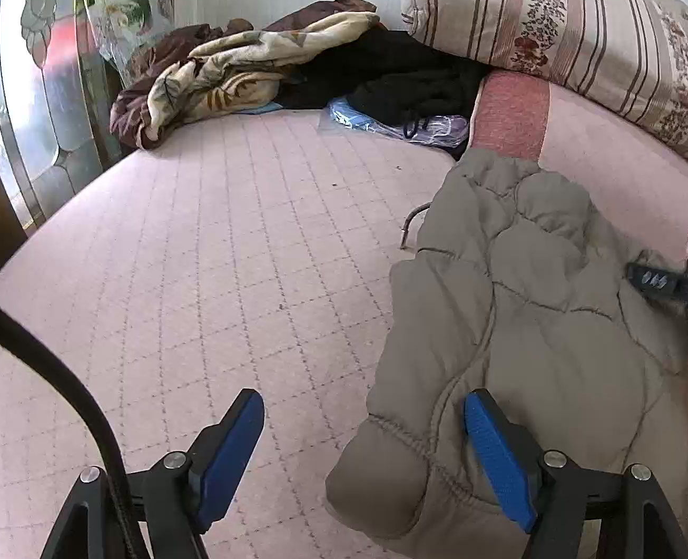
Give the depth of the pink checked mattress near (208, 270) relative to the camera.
27.4 centimeters.
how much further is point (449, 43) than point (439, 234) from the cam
23.6 centimeters.
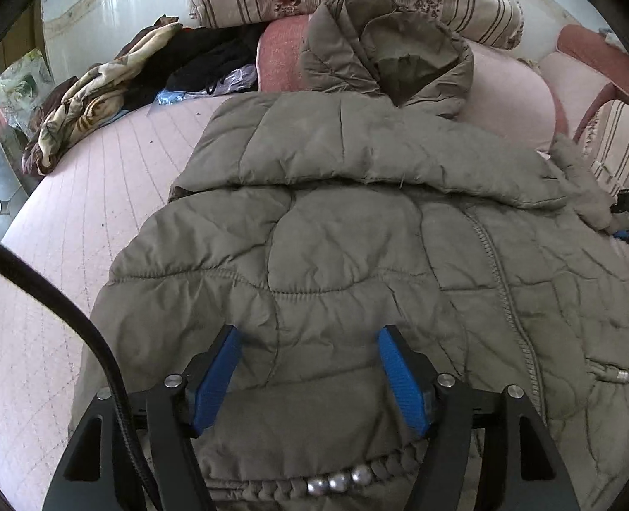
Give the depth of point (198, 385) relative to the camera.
6.8 centimeters.
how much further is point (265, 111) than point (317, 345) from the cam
10.8 centimeters.
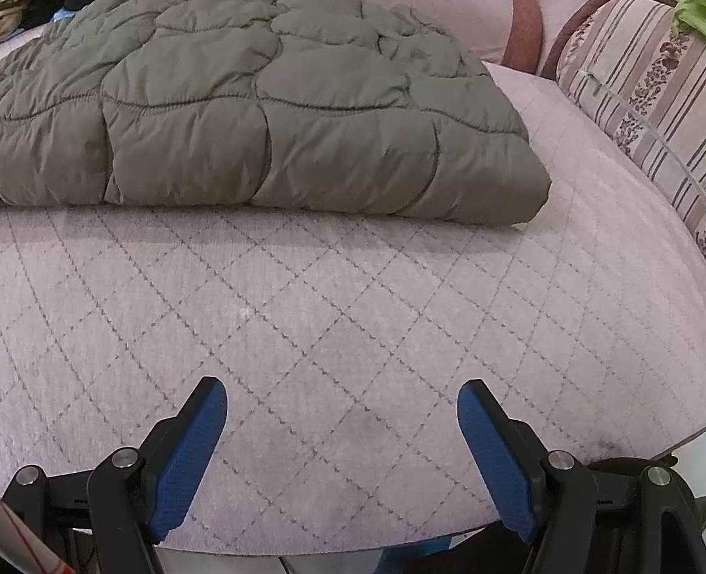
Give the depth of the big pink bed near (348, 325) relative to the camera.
20.5 centimeters.
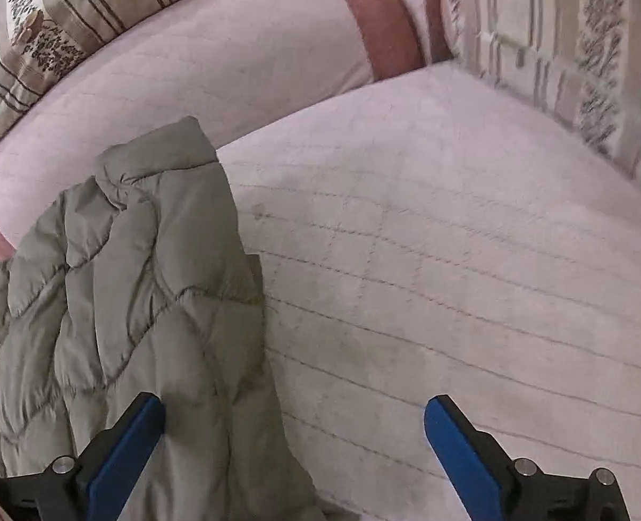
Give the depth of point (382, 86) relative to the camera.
38.1 centimeters.
